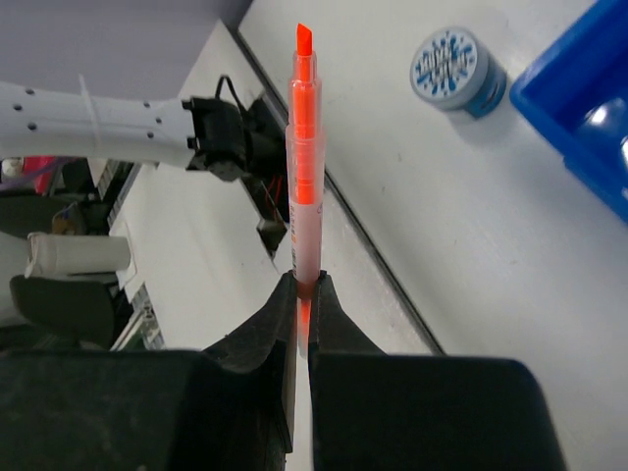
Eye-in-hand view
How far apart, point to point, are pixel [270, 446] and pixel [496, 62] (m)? 0.382m
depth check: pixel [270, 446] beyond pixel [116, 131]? no
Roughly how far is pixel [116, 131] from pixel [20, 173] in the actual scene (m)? 1.113m
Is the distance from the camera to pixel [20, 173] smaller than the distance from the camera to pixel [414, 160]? no
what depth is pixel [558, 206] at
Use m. 0.329m
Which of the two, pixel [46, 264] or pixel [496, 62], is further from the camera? pixel [46, 264]
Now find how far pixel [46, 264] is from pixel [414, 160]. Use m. 0.728m
